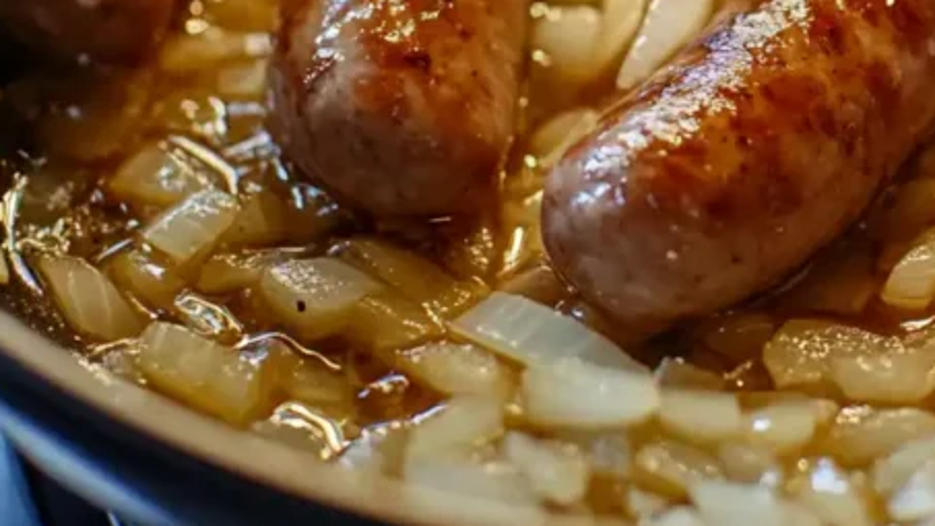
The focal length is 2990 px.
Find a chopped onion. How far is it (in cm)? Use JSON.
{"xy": [537, 335], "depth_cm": 39.0}
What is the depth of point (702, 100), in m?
0.383
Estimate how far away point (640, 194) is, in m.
0.375
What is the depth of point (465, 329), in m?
0.394
